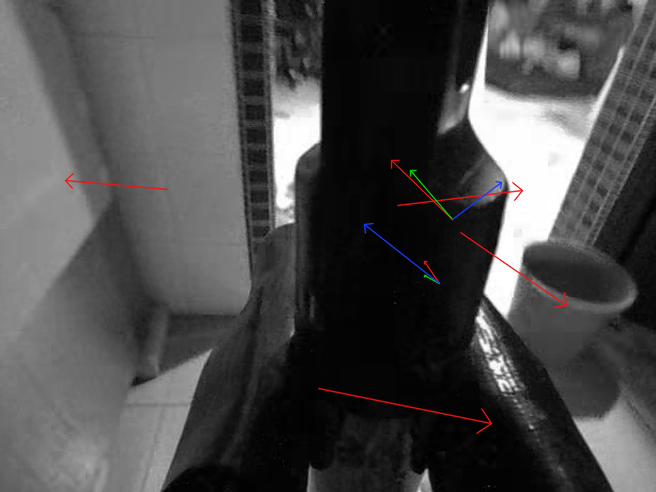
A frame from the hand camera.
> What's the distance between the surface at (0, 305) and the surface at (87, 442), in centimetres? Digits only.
38.2
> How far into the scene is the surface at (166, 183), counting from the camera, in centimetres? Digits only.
93.8
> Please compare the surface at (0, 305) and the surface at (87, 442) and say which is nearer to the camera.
surface at (0, 305)
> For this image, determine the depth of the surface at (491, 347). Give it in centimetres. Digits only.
6.3
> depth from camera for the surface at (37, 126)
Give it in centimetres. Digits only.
58.2
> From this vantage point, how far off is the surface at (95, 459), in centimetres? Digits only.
78.4
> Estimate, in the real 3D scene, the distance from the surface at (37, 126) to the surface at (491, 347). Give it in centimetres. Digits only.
68.3
